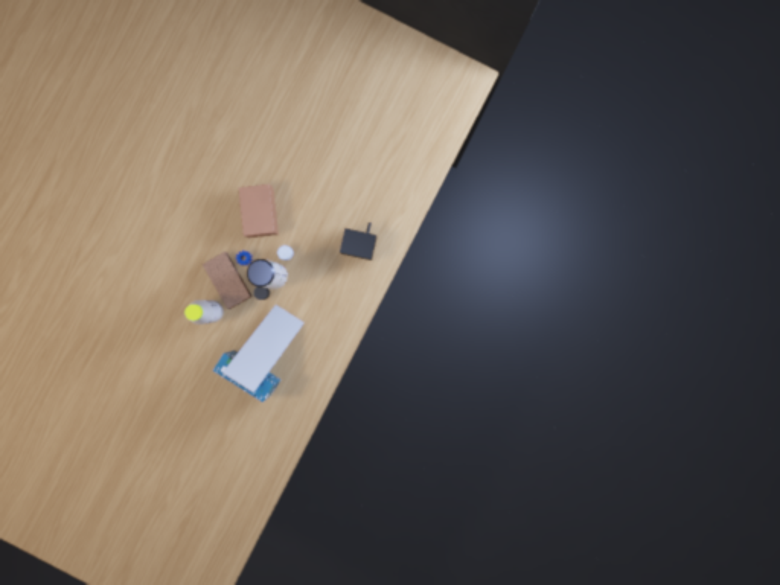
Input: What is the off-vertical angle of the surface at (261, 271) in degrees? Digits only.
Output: 89
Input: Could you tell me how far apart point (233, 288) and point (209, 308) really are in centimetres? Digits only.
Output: 7.7
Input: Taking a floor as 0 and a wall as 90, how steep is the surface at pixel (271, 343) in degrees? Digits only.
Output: 32
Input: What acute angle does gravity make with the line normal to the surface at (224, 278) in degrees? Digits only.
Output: 0
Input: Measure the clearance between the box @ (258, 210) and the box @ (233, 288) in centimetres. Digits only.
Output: 5.3
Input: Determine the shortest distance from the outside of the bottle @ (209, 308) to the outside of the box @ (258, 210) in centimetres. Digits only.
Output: 14.6
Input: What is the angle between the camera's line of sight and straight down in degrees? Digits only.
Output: 1
